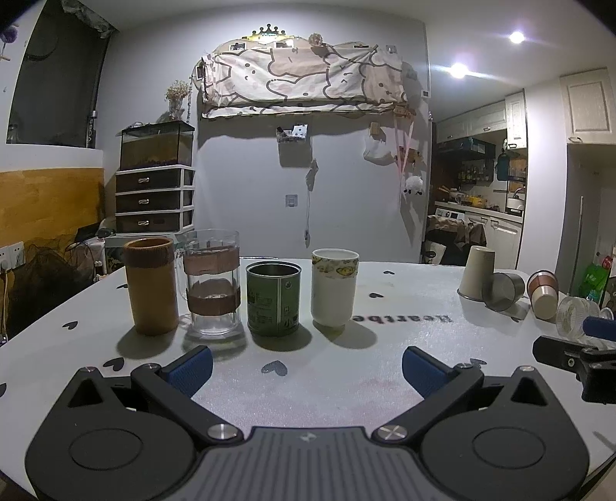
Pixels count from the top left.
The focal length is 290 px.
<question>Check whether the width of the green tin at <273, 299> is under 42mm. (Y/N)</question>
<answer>N</answer>
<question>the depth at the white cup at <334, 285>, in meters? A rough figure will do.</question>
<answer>0.37m, roughly.</answer>
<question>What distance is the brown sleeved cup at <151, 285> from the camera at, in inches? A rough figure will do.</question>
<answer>Around 13in.</answer>
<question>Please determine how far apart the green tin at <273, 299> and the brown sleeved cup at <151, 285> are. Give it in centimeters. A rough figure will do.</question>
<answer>They're about 16cm apart.</answer>
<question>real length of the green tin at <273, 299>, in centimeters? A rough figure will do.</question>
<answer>close to 10cm</answer>
